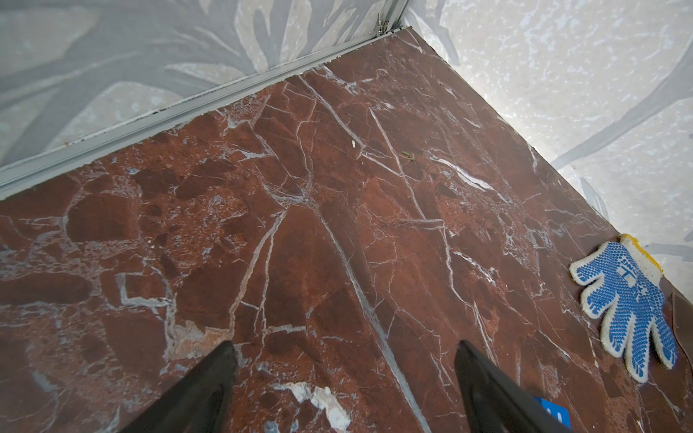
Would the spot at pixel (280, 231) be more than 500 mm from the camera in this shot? Nope
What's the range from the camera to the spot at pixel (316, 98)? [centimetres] 26.6 cm
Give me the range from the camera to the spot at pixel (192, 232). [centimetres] 16.9 cm
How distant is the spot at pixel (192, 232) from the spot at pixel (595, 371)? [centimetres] 40.9 cm
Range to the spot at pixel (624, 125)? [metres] 0.363 m
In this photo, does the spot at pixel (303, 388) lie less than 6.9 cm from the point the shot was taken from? Nope
